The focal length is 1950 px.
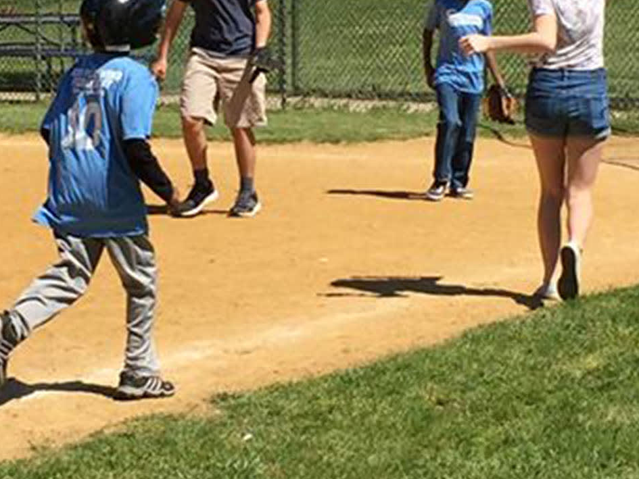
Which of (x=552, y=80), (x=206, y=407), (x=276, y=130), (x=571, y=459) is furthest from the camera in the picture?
(x=276, y=130)

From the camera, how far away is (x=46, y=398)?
8014mm

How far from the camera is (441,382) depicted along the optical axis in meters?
7.82

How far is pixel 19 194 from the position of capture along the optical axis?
1389 centimetres

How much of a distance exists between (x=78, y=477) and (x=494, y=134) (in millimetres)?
12055

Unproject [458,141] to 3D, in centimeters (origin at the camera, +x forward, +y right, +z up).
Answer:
(1371, 97, 69)

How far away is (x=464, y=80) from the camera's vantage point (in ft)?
45.5

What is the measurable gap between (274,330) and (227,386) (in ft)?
3.88

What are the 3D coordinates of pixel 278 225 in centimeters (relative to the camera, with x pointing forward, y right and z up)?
(1245, -26, 9)

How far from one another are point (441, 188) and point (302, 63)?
11.6 metres

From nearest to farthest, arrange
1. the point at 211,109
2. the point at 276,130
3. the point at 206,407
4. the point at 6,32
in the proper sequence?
the point at 206,407 → the point at 211,109 → the point at 276,130 → the point at 6,32

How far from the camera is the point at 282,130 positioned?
1813 cm

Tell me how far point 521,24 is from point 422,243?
52.6ft

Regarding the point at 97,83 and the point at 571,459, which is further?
the point at 97,83

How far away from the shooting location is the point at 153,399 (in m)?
7.95

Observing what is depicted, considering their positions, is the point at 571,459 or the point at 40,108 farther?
the point at 40,108

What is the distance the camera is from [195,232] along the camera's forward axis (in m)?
12.2

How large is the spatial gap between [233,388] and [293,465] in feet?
4.88

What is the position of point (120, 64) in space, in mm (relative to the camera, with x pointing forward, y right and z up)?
(7804, -798, 703)

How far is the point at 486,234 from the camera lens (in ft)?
39.8

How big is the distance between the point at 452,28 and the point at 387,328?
4892 mm

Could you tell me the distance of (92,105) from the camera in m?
7.76
